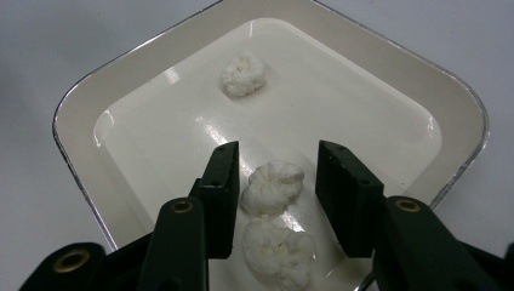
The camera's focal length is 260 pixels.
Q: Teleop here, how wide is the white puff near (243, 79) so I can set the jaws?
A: 0.9in
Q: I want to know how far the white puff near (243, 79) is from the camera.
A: 5.1in
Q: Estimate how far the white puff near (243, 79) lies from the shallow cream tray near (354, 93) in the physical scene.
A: 2.3in
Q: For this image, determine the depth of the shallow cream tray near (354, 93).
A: 5.3in
